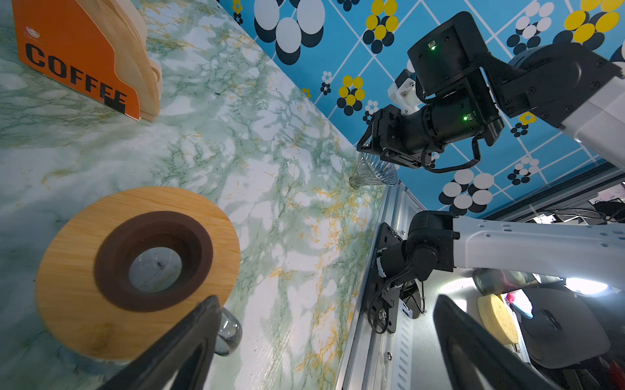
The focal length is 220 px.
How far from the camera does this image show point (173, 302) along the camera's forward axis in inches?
5.25

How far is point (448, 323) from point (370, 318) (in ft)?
1.000

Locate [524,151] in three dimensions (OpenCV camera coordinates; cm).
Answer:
(47.8, -6.4, 52.8)

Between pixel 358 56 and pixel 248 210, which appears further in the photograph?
pixel 358 56

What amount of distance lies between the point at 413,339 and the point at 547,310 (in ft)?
3.657

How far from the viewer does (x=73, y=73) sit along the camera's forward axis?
243mm

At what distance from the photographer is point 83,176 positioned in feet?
0.727

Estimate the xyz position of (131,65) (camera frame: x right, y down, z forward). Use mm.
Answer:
(-217, -119, 242)

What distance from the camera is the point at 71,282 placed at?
0.112 metres

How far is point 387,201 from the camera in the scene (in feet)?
1.878

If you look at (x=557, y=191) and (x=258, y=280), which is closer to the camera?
(x=258, y=280)

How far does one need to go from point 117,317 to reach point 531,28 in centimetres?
69.9

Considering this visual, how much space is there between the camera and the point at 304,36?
58.3cm

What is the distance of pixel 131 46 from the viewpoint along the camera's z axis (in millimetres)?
242

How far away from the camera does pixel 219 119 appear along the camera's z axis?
367 mm

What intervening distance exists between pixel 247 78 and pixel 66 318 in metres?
0.460

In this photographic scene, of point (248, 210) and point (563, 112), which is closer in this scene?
point (563, 112)
